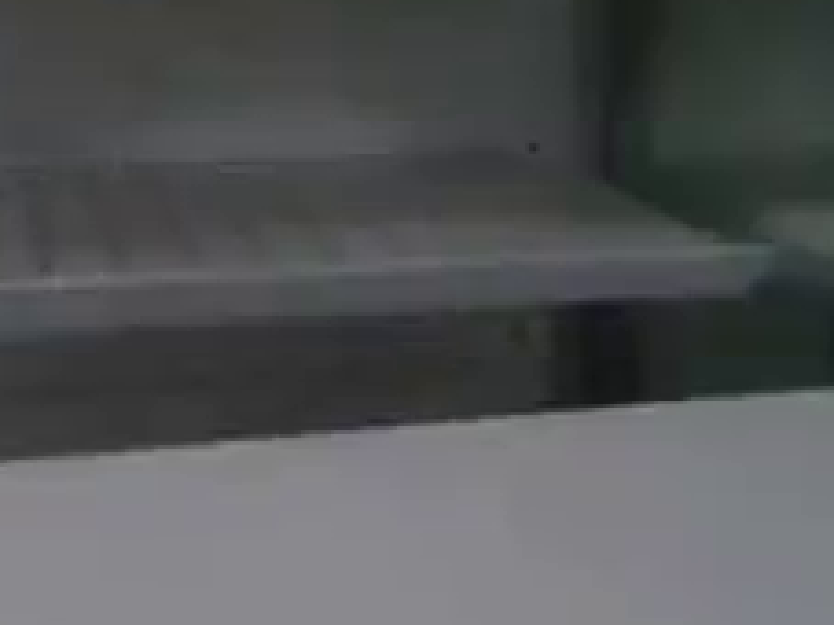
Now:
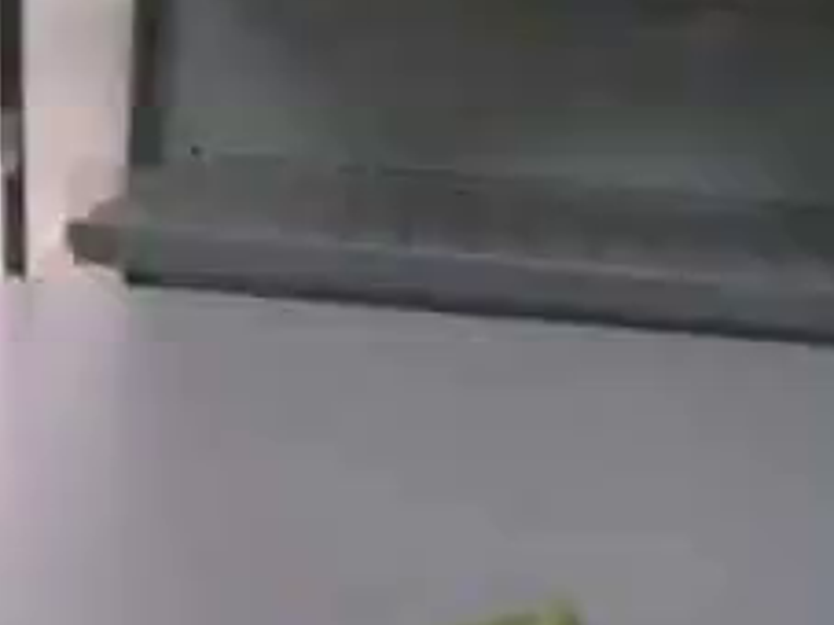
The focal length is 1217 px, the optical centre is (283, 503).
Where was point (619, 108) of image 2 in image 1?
[240, 71]
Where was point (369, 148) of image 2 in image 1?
out of view
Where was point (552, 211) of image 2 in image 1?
[195, 199]
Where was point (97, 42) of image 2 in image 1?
out of view
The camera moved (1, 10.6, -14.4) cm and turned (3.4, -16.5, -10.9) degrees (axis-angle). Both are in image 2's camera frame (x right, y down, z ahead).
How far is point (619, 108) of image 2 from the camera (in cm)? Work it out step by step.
In image 1: (240, 71)
Lens distortion: small
Corrected for the turn = (240, 71) rotated by (-3.4, 16.5, 10.9) degrees = (672, 168)
Shift in y = 168 - 108 = 60 px
Pixels from centre = 168 - 503 = -335 px
Depth = (focal length · move down - pixels from centre · move ahead) / shift = (1217 · 10.6 - (-335) · (-14.4)) / 60 = (12900.2 - 4824) / 60 = 8076.2 / 60 = 134.6 cm
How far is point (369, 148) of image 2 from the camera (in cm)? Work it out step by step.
In image 1: out of view, so can't triangulate
Estimated depth ≈ 138.0 cm
